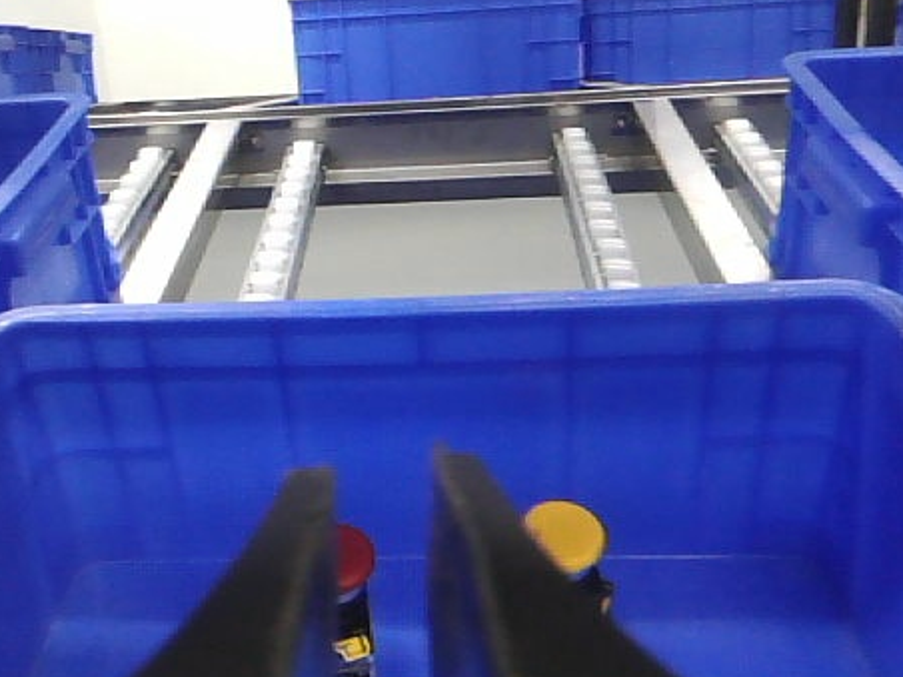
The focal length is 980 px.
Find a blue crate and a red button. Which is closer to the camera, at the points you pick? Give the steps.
Blue crate: at (474, 38), depth ≈ 139.1 cm
Red button: at (354, 546), depth ≈ 43.8 cm
Compare the depths: 43.8 < 139.1
Closer: red button
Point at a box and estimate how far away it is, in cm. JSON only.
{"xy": [710, 32], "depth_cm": 162.6}
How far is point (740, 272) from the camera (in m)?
0.709
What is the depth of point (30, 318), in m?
0.471
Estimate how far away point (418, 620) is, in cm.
49.0
